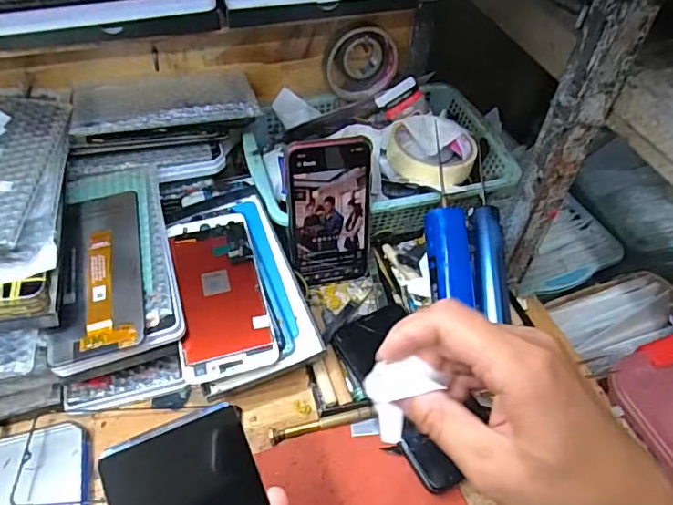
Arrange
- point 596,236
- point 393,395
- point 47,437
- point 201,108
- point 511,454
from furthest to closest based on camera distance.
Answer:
point 596,236
point 201,108
point 47,437
point 393,395
point 511,454

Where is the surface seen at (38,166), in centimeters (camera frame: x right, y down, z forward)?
(-23.3, -6.8, 40.4)

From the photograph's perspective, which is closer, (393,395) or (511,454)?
(511,454)

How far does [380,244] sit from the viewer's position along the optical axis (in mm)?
538

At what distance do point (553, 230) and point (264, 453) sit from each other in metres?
0.51

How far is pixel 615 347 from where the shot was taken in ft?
1.88

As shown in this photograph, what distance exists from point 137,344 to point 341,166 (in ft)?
0.71

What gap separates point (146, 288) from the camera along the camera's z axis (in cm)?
40.7

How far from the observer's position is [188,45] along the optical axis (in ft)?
1.67

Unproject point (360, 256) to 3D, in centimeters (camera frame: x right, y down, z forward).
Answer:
(2.4, 0.4, 50.2)

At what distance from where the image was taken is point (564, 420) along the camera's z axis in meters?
0.22

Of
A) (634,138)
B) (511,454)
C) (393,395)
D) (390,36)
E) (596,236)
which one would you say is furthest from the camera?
(596,236)

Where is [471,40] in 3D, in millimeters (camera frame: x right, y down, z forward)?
(199, -314, 763)

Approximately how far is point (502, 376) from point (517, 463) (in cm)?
3.8

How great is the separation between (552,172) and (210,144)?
322mm

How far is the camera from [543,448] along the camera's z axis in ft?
0.73

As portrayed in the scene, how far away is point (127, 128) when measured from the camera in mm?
461

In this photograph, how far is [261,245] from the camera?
1.583 feet

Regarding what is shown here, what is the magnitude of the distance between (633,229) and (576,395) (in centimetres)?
56.7

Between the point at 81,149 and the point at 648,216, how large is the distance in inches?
26.84

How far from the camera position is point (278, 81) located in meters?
0.57

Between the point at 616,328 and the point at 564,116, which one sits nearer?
the point at 564,116

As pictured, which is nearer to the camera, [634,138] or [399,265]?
[634,138]
